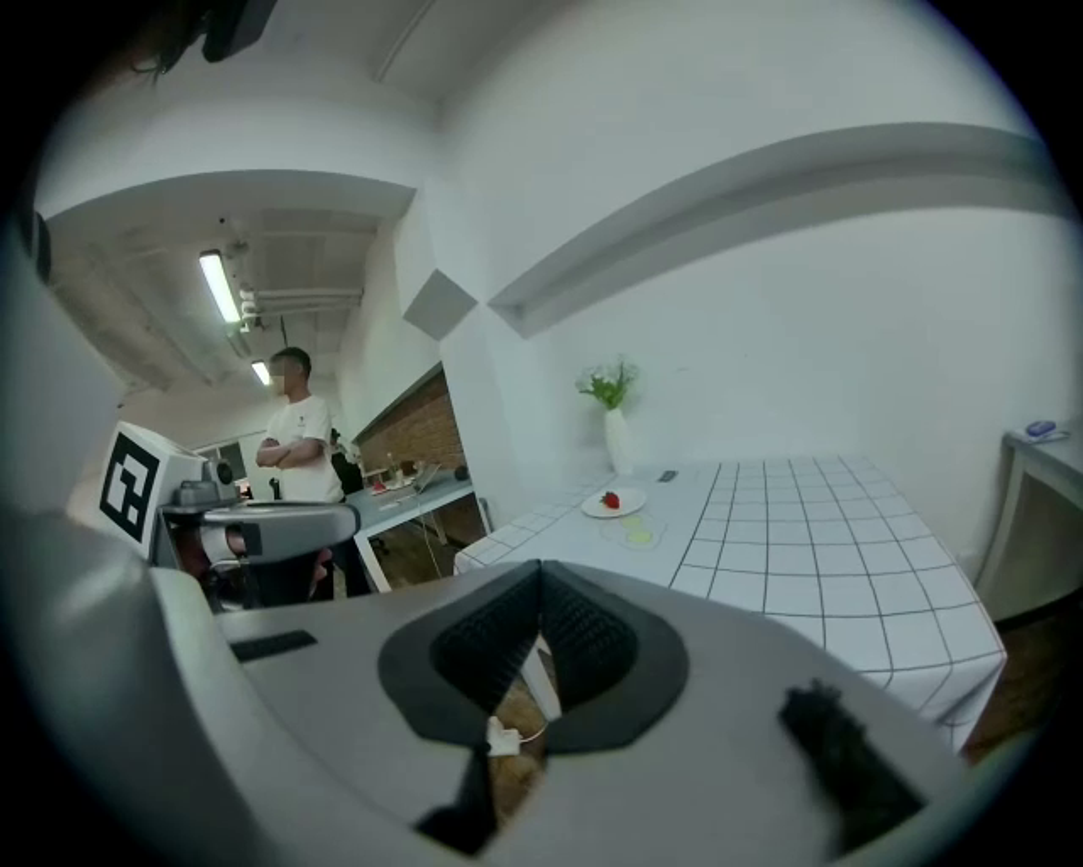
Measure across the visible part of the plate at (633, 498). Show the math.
Actual size ≈ 14.1 cm
Edge pixels: (582, 502), (645, 502)
Size in the image = 645 − 582 = 63 px
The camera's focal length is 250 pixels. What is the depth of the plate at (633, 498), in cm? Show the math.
Distance from the camera = focal length × actual size / size in the image = 250 × 14.1 / 63 = 56.0 cm
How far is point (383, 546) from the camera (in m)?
2.076
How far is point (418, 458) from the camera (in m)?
2.053
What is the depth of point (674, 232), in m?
0.516
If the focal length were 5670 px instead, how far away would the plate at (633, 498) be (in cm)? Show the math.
Distance from the camera = focal length × actual size / size in the image = 5670 × 14.1 / 63 = 1269.0 cm
